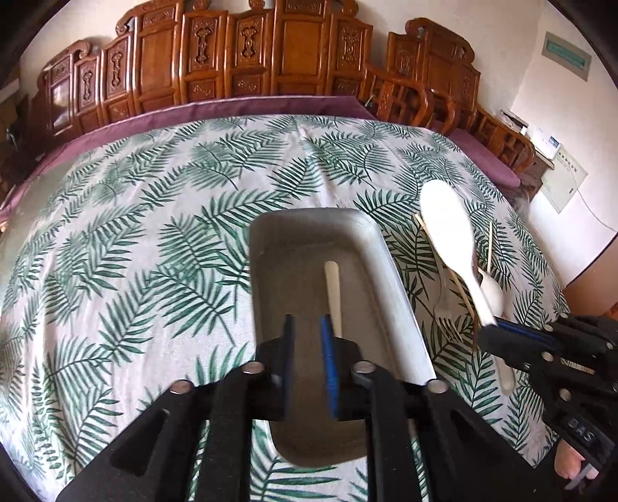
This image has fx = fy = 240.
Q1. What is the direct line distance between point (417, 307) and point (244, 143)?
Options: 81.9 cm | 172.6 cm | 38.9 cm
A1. 38.9 cm

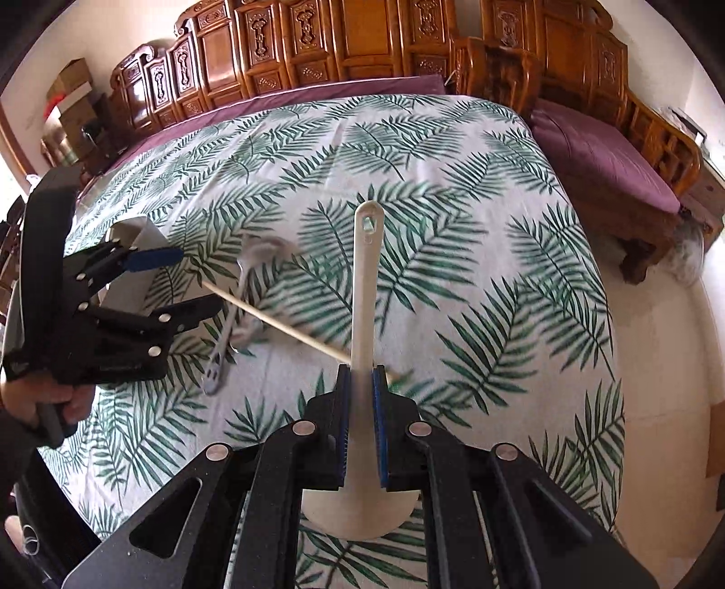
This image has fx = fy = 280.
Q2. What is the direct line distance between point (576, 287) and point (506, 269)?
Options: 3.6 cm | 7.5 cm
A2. 7.5 cm

